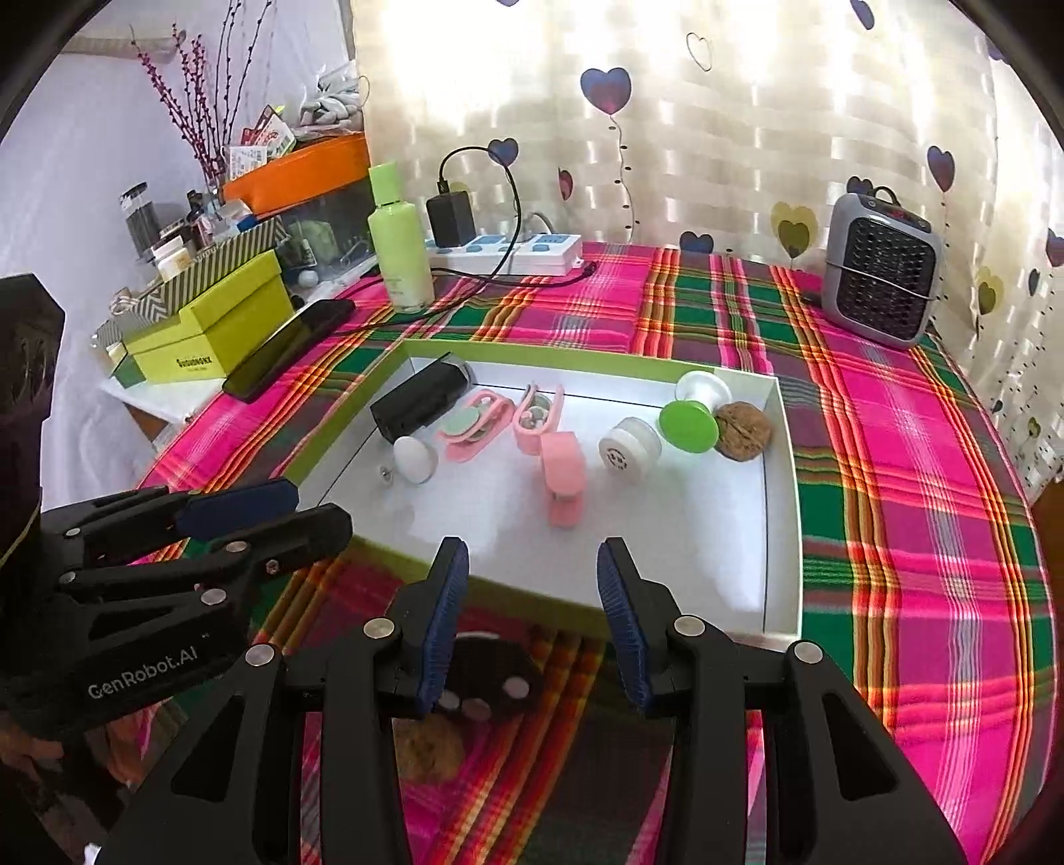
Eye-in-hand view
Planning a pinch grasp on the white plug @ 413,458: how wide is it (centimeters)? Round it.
Maybe 3 cm.
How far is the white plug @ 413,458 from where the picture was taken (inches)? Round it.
Roughly 8 in.
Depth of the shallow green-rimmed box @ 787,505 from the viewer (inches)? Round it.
About 6 in from the camera.
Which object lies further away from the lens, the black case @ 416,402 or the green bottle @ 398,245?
The green bottle is the more distant one.
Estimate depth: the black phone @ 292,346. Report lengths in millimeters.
349 mm or so.
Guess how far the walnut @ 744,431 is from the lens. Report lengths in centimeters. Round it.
It's 19 cm away.
